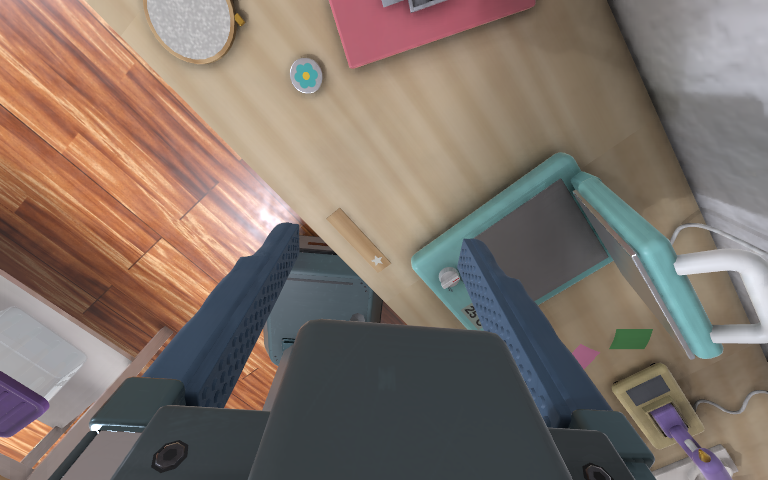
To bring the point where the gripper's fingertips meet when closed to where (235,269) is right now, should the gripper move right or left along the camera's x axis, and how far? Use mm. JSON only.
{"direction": "left", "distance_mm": 51}

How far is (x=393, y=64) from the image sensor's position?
1.454 ft

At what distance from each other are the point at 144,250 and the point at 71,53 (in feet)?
2.452

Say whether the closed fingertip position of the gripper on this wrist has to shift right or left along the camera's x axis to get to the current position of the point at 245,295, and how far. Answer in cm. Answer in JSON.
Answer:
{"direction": "left", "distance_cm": 4.2}

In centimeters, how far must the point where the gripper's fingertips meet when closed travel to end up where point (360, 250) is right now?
39.0

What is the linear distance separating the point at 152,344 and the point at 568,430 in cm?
186.1

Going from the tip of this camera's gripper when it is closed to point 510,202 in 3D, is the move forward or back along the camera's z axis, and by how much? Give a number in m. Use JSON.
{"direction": "forward", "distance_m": 0.311}

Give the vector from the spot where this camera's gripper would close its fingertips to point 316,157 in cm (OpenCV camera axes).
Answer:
(-9.8, -12.5, 32.5)

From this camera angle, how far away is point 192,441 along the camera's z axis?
5.3 centimetres

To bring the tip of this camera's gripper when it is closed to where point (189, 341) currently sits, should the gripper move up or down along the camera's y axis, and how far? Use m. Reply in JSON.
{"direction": "down", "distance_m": 0.023}

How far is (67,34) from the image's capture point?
1.108m

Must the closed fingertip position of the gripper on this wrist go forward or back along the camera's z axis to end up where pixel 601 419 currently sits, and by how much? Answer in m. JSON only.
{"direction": "back", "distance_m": 0.094}

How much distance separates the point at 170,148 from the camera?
1.265 m

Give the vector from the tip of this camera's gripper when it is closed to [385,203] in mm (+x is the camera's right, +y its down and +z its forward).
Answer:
(4, -60, 356)

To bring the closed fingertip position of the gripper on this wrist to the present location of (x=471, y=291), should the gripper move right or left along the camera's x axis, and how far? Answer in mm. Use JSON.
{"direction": "right", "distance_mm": 40}

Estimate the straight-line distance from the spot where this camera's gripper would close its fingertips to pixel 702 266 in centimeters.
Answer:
28.8

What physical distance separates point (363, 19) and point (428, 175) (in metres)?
0.219

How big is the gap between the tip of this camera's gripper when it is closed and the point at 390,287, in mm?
429

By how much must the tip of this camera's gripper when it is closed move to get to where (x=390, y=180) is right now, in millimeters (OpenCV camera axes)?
(12, -94, 340)

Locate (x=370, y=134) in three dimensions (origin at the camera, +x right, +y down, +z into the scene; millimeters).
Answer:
(-19, -152, 480)
